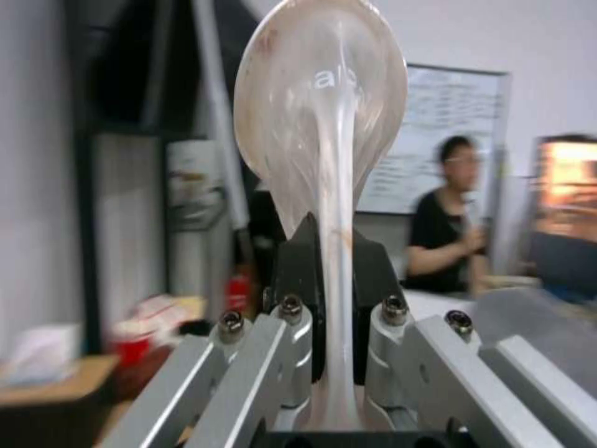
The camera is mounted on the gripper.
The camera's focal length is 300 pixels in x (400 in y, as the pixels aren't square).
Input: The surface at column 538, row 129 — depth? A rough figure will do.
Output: Depth: 250 cm.
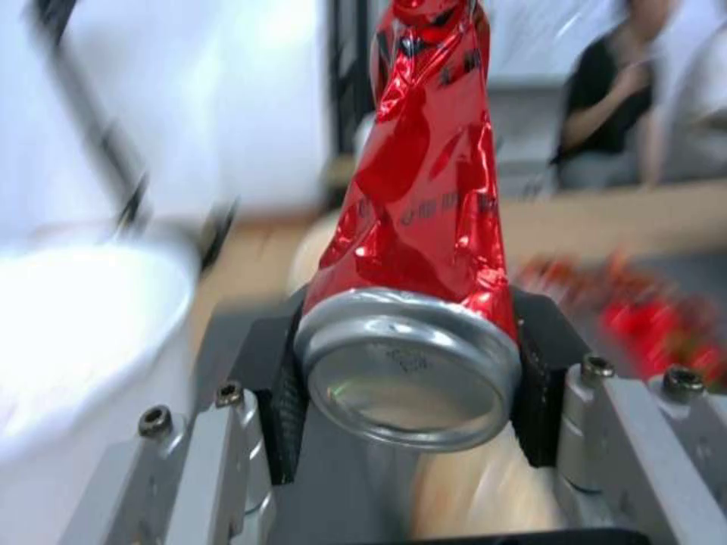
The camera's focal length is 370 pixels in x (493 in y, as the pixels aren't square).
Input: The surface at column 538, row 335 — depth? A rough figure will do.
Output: Depth: 9 cm.
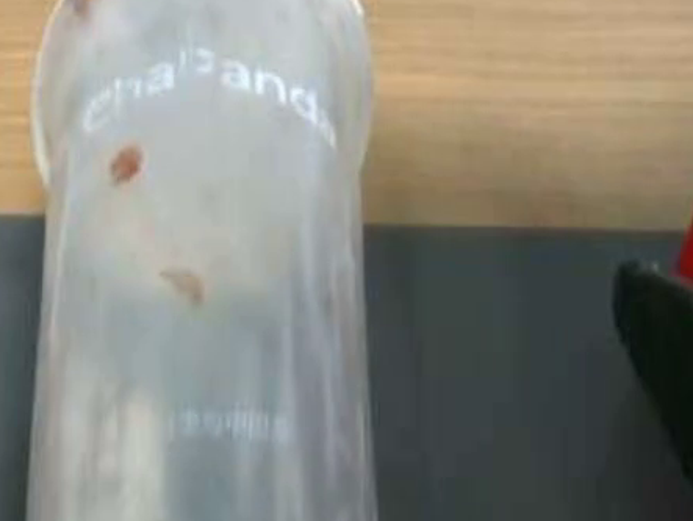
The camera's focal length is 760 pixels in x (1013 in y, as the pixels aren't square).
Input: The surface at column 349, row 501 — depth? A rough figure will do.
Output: Depth: 13 cm.
